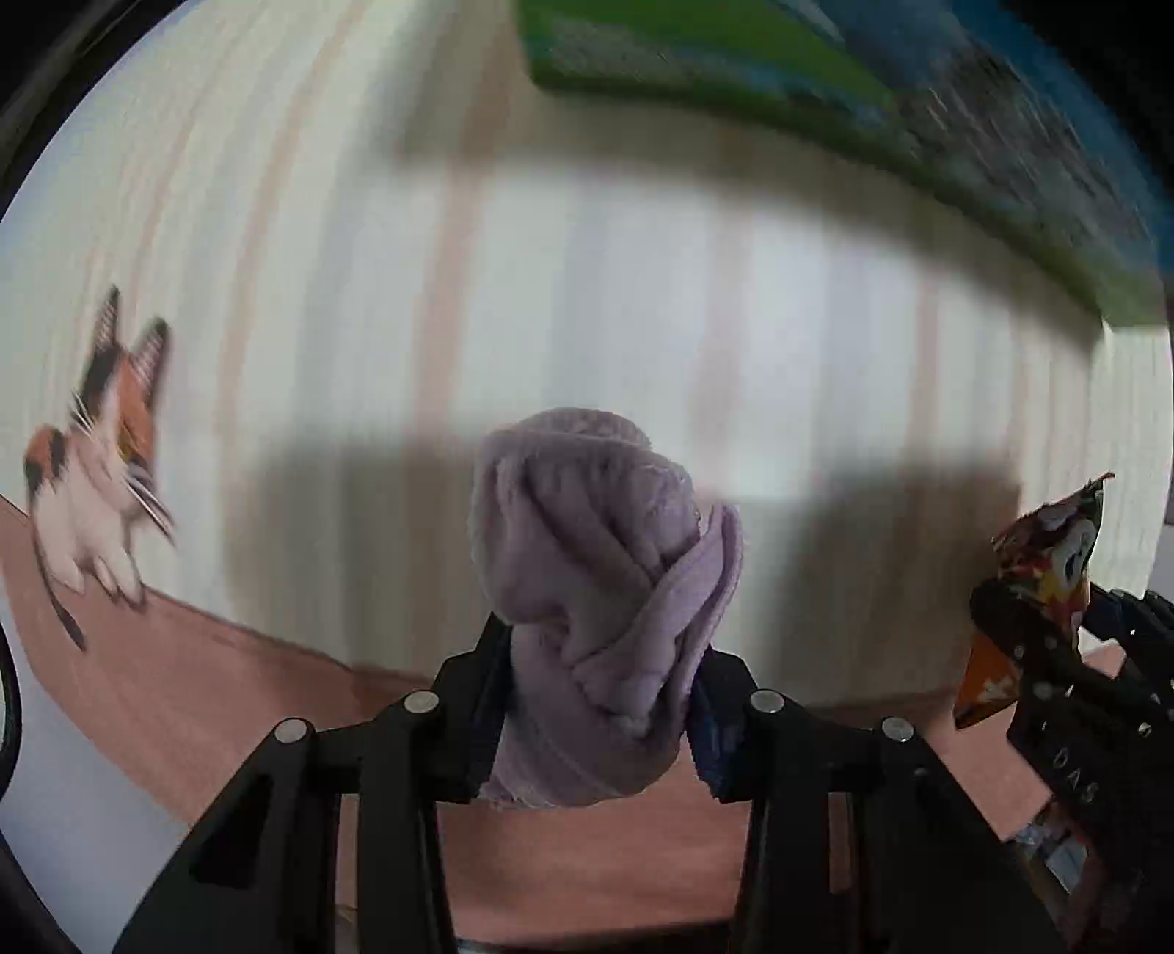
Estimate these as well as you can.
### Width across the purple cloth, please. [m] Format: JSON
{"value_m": 0.045}

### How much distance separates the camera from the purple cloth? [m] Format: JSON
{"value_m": 0.080}

